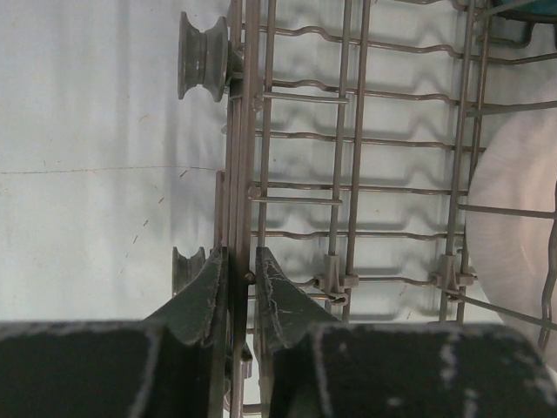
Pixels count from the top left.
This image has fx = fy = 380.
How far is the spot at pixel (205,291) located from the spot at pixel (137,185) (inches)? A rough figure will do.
5in
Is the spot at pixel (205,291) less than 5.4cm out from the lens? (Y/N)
N
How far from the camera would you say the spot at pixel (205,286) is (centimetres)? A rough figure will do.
10cm
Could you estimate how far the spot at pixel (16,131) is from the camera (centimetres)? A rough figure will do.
19cm
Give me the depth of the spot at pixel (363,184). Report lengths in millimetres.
241mm
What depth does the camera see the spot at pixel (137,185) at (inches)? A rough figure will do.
8in
